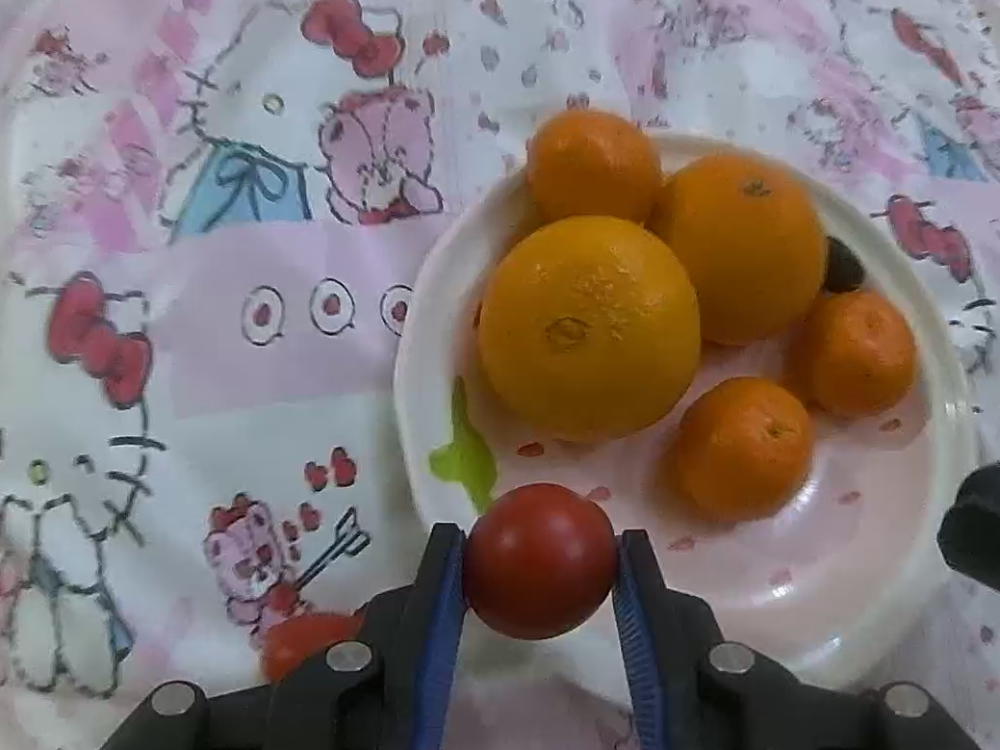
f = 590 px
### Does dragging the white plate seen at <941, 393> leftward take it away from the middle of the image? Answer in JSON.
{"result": "no"}

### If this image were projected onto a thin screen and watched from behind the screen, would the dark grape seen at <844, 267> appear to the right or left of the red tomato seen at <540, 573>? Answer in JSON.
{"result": "left"}

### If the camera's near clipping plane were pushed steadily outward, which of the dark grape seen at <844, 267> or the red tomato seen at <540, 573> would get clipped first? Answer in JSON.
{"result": "the red tomato"}

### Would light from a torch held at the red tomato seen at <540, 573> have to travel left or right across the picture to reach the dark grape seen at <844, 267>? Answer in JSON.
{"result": "right"}

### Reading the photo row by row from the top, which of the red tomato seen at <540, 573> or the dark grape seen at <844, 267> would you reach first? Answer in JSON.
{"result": "the dark grape"}

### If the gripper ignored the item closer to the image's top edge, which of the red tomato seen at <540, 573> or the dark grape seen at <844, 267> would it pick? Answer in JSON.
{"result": "the red tomato"}

